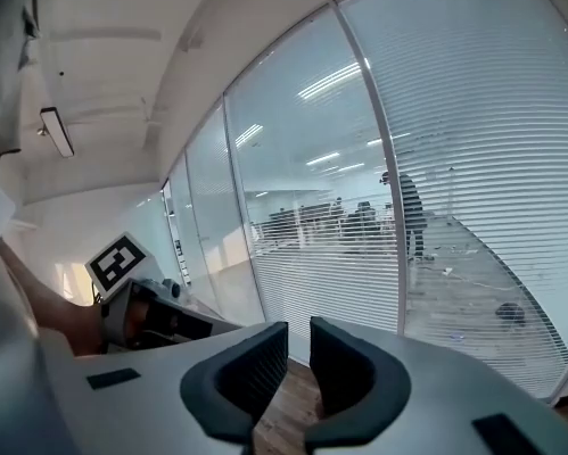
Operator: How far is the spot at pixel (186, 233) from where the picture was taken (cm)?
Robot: In camera coordinates, the spot at pixel (186, 233) has a depth of 249.6 centimetres.
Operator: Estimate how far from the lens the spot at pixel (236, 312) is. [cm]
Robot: The spot at pixel (236, 312) lies at roughly 176.2 centimetres from the camera.
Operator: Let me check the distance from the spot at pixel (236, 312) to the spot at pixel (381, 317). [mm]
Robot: distance from the spot at pixel (236, 312) to the spot at pixel (381, 317) is roughly 1550 millimetres
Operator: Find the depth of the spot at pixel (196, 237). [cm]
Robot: Seen from the camera, the spot at pixel (196, 237) lies at a depth of 216.2 centimetres.
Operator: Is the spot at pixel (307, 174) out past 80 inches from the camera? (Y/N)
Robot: N
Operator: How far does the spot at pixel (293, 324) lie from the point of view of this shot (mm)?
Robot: The spot at pixel (293, 324) sits 1161 millimetres from the camera.
